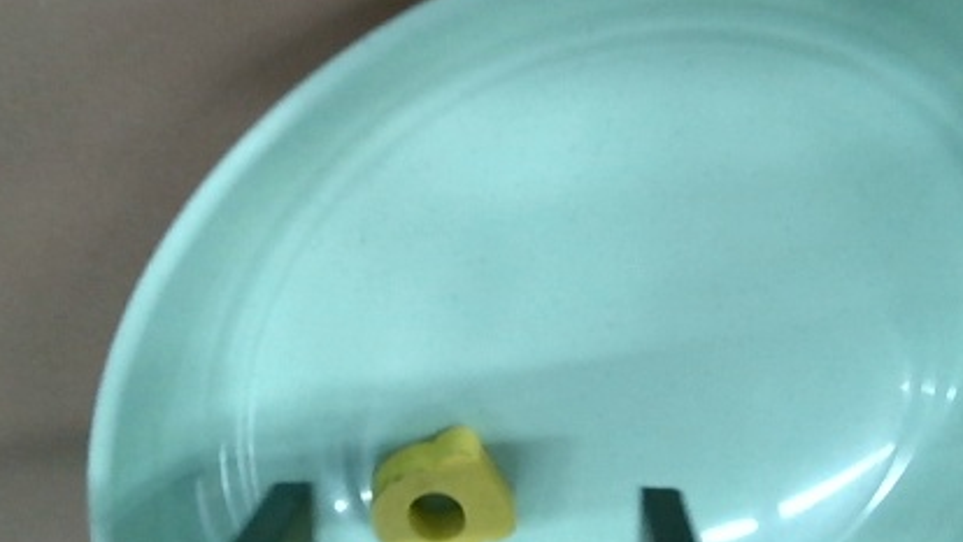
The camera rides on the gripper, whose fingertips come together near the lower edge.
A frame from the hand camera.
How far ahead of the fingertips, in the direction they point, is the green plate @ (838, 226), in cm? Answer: 0.6 cm forward.
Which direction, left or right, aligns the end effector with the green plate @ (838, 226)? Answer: Right, judging by the image.
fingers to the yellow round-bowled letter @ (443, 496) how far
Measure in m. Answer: Estimated at 0.013 m.
